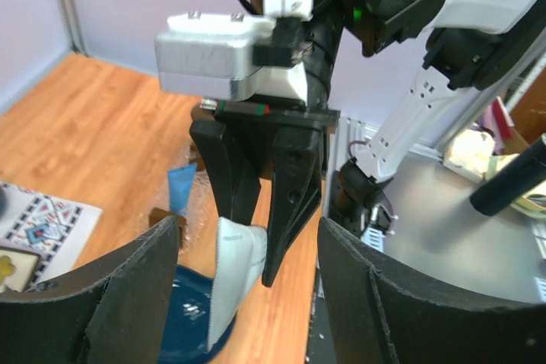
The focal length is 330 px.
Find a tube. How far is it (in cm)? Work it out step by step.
Pixel: (541, 160)
Edge pixels: (511, 162), (532, 188)
Size in the image = √((532 − 511)² + (188 − 162)²) = 33 px
True size ≈ 6.6 cm
Distance from the camera = focal length × true size / size in the image = 330 × 6.6 / 33 = 66.0 cm
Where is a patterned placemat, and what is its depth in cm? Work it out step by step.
Pixel: (46, 223)
Edge pixels: (2, 216), (80, 252)
Size in the image = √((80 − 2)² + (252 − 216)²) = 86 px
True size ≈ 14.9 cm
Distance from the camera = focal length × true size / size in the image = 330 × 14.9 / 86 = 57.2 cm
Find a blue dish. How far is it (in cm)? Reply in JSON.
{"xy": [183, 348], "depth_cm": 46.9}
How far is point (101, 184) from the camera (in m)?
0.630
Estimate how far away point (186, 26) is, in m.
0.128
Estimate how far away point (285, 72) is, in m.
0.152
